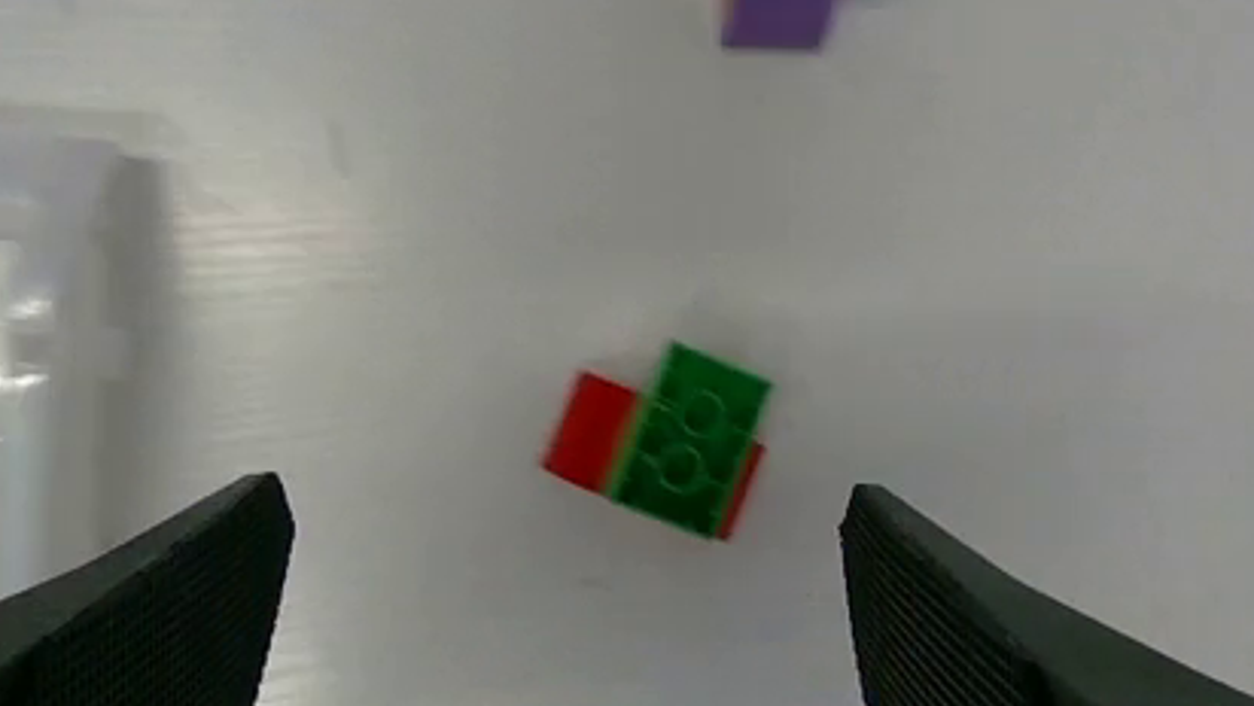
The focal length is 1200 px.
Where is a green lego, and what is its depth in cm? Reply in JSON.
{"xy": [683, 464], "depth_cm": 33.2}
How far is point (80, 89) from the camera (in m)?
0.34
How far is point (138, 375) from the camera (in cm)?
34.2
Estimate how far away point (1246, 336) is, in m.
0.40
